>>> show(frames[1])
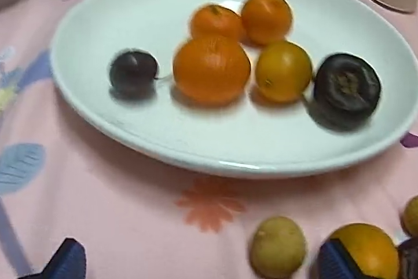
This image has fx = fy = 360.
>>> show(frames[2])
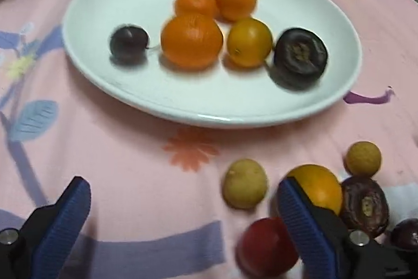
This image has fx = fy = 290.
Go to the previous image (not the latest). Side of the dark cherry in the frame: left.
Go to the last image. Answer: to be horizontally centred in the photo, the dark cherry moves right.
